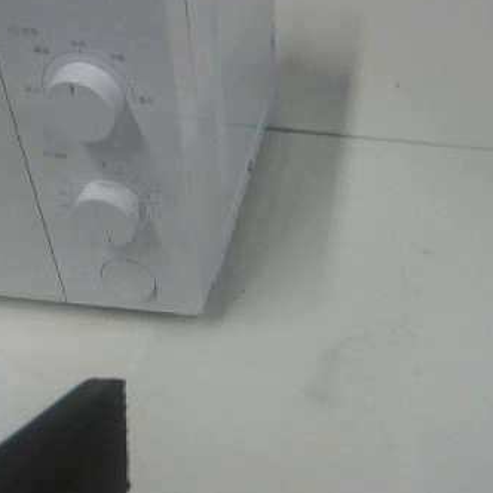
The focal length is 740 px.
To tow the knob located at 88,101 toward the nearer side edge of the picture, do you pull it left?

yes

From the camera's view, to which side is the knob displaced from the gripper, right or left?

left

Would the knob have a smaller row number than the round button located at 129,281 in an image array where row 0 is the top?

yes

Left or right: which direction should I push the microwave located at 70,61 to widen its gap from the photo's centre line?

left

